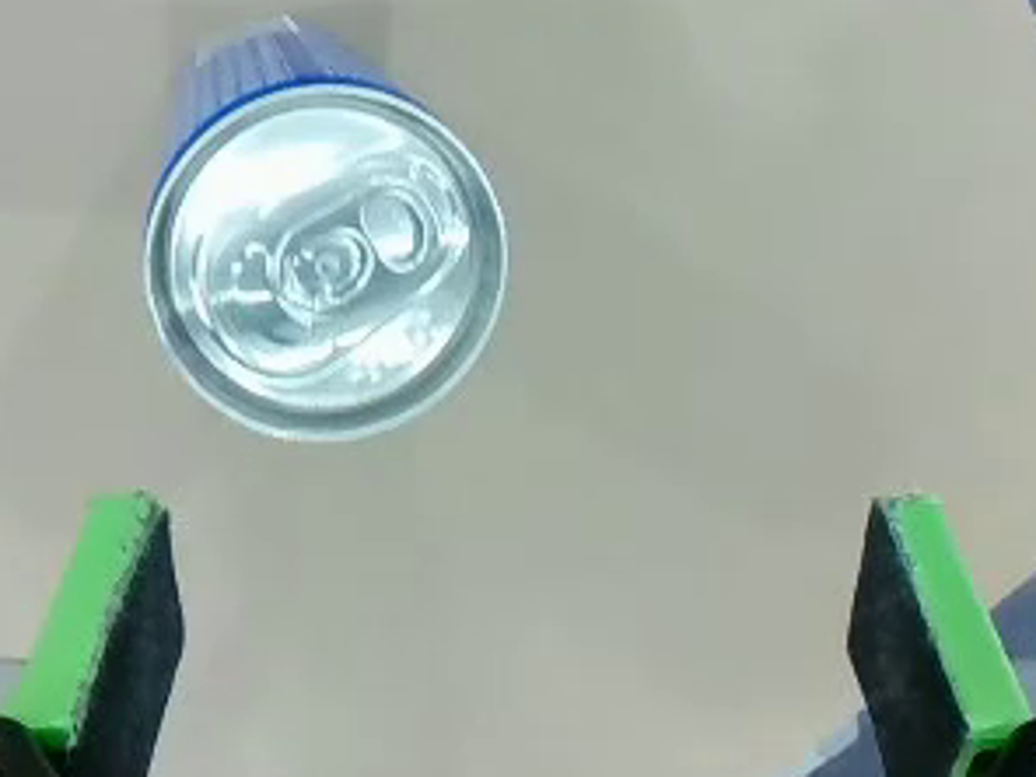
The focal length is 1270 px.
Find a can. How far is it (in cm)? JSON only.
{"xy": [327, 243], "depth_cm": 17.7}
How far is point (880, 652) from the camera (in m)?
0.12
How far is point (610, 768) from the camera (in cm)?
37.3
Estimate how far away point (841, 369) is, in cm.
35.6
